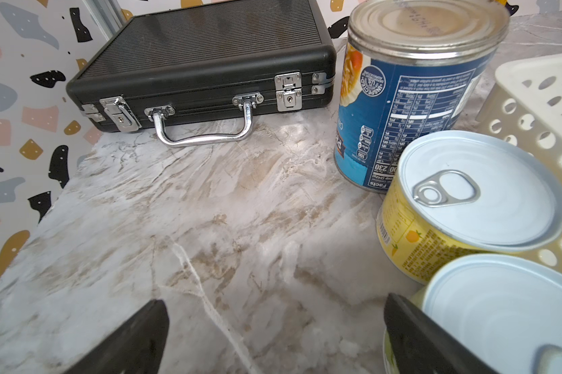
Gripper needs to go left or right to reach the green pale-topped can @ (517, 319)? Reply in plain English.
Relative to my fingers, the green pale-topped can @ (517, 319) is on my right.
